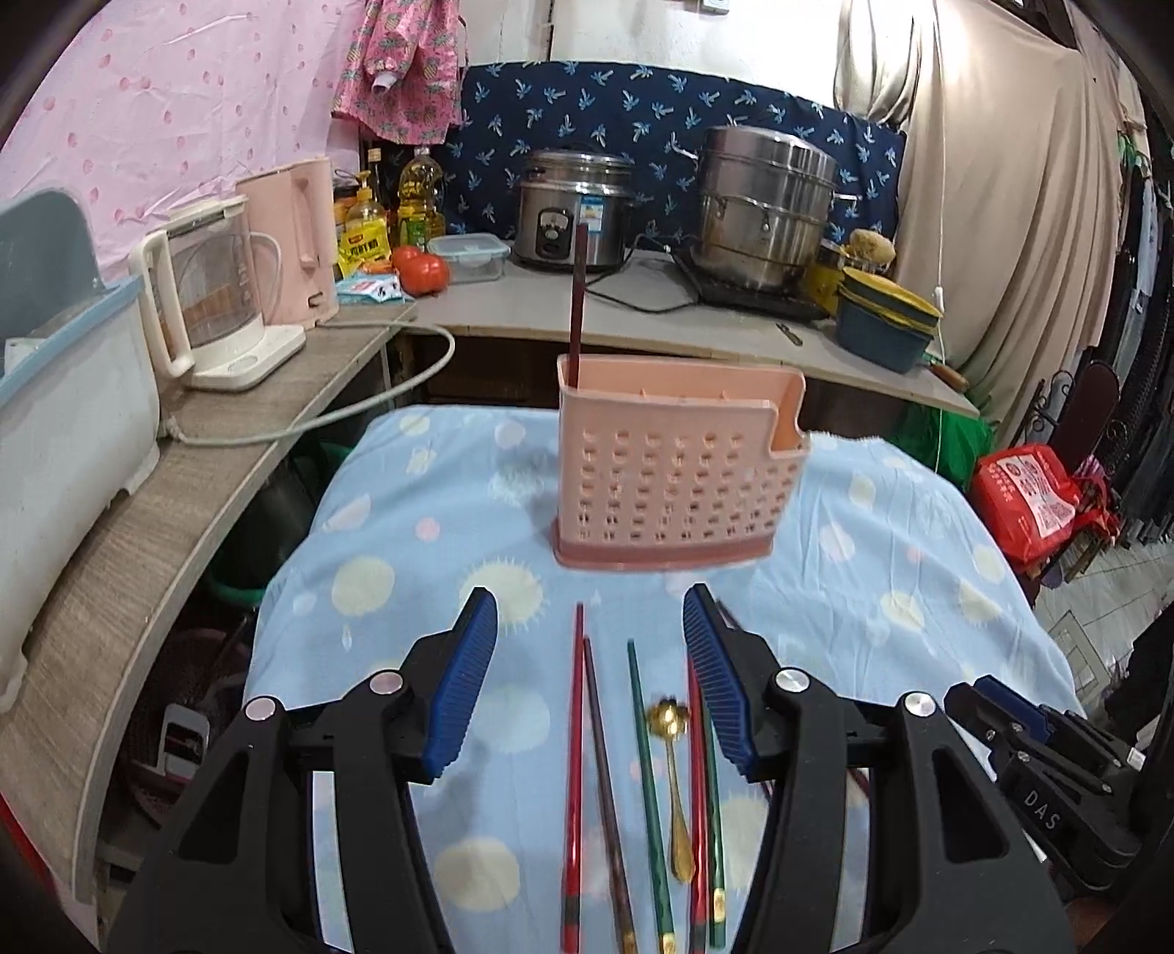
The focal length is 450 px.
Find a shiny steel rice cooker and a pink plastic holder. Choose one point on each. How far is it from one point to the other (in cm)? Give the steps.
Shiny steel rice cooker: at (569, 190), depth: about 74.3 cm
Pink plastic holder: at (679, 459), depth: about 28.9 cm
Difference in the image plane: about 54.6 cm
Depth difference = 74.3 - 28.9 = 45.4 cm
Straight-line distance = sqrt(difference in the image plane^2 + depth difference^2) = sqrt(54.6^2 + 45.4^2) = 71.0 cm
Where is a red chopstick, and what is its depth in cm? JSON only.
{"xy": [572, 862], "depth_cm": 17.5}
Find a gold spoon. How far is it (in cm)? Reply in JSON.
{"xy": [666, 717], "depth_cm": 24.1}
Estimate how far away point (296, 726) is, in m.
0.06
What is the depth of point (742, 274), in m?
0.77
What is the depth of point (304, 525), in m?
0.55
